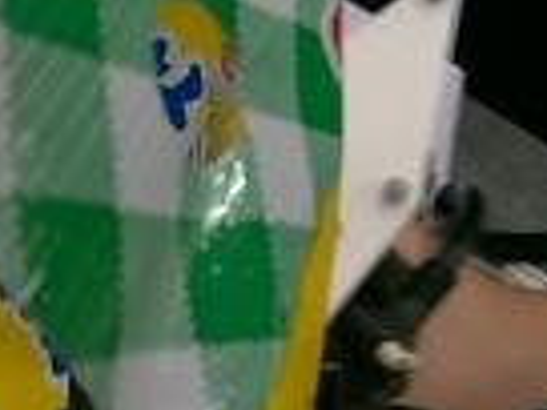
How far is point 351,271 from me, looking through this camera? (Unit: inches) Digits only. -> 8.5
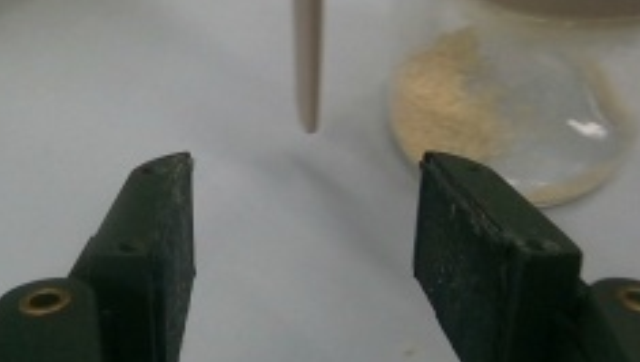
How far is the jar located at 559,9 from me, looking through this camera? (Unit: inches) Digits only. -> 5.0
